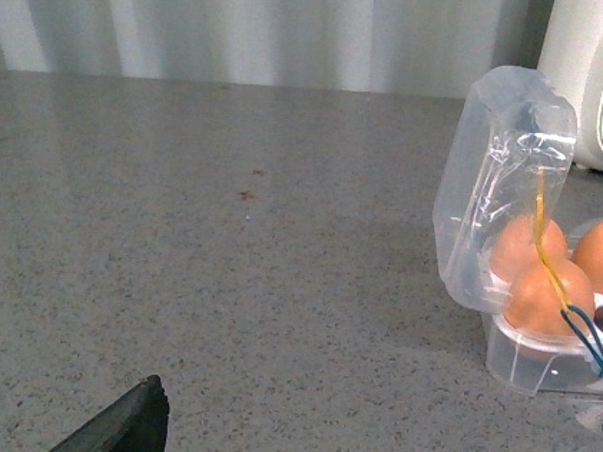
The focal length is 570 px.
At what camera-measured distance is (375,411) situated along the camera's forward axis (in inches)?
10.06

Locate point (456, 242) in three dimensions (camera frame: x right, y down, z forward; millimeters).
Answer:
(69, 7, 251)

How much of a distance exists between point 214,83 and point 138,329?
54.3 centimetres

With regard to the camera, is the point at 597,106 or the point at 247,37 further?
the point at 247,37

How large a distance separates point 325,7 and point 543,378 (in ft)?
1.93

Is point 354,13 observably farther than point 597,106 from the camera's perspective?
Yes

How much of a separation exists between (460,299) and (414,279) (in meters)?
0.10

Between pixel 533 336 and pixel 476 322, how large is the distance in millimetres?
62

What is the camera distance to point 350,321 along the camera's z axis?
0.32 meters

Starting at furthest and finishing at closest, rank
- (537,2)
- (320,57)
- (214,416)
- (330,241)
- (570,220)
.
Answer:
(320,57)
(537,2)
(570,220)
(330,241)
(214,416)

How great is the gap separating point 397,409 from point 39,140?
1.544 ft

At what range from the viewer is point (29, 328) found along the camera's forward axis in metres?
0.32

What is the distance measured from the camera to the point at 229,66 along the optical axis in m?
0.79

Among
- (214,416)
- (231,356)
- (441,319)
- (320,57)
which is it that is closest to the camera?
(214,416)

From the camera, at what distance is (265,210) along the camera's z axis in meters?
0.45

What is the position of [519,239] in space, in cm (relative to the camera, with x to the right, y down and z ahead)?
(9.3, 0.6, 23.8)

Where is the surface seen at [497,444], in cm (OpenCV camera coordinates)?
(8.5, 9.5, 23.6)

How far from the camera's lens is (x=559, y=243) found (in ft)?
0.91

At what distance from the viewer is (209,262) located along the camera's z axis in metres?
0.38

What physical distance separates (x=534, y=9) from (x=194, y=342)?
1.988 ft

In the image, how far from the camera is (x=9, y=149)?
559 millimetres

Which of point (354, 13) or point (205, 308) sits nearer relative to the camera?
point (205, 308)

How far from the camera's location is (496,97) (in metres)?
0.24
